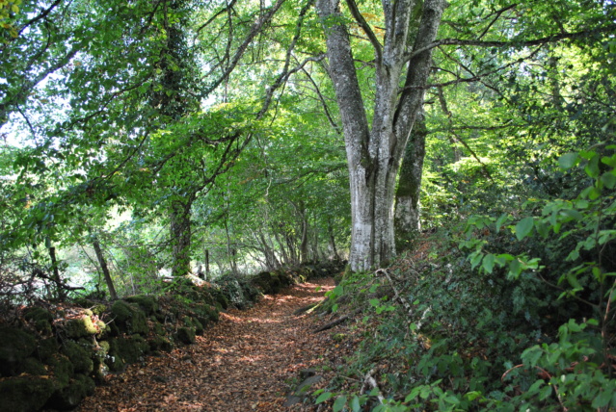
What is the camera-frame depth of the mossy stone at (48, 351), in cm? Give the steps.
Edge pixels: (46, 338), (46, 360)
True span parallel to the image plane: about 25.8 cm
Apparent span = 360 - 338 = 22 px
Focal length: about 380 px
Distance from the camera = focal length * true span / apparent span = 380 * 25.8 / 22 = 445.6 cm
